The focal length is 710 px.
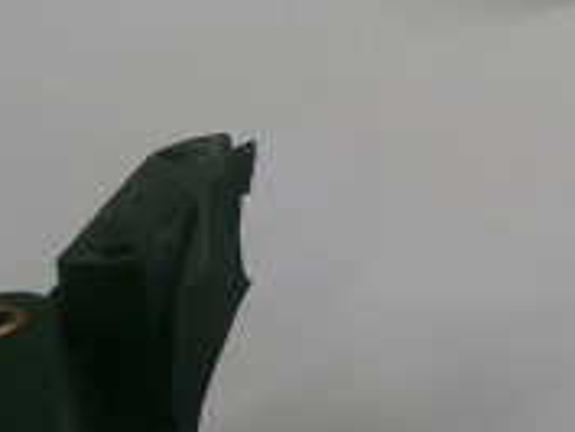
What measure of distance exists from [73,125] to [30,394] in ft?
0.516

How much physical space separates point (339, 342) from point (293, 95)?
0.301 ft

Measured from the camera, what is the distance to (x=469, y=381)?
0.510 ft

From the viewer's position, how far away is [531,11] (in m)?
0.262

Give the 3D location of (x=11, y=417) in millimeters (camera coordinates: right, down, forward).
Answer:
(-24, 18, 65)

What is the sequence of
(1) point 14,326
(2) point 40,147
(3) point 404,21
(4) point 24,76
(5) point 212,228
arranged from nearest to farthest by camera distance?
1. (1) point 14,326
2. (5) point 212,228
3. (2) point 40,147
4. (4) point 24,76
5. (3) point 404,21

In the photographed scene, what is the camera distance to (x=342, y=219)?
0.622ft

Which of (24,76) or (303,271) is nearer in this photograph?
(303,271)

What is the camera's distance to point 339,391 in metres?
0.155

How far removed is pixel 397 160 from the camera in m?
0.205

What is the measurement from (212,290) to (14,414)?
3.8cm

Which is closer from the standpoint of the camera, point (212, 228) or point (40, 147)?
point (212, 228)

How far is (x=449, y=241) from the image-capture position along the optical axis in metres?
0.184

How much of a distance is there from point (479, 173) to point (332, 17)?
8.9 cm

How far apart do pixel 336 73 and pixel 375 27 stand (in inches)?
1.23

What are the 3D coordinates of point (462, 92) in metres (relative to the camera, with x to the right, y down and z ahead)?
(0.058, -0.041, 0.227)

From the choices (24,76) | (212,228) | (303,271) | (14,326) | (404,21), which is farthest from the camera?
(404,21)

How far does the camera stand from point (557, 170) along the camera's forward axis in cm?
20.2

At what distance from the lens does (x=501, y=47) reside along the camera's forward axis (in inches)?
9.65

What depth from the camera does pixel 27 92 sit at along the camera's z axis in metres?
0.224

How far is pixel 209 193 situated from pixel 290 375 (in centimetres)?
7.1

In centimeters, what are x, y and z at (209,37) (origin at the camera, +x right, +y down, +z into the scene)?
(-2.5, -6.0, 24.5)
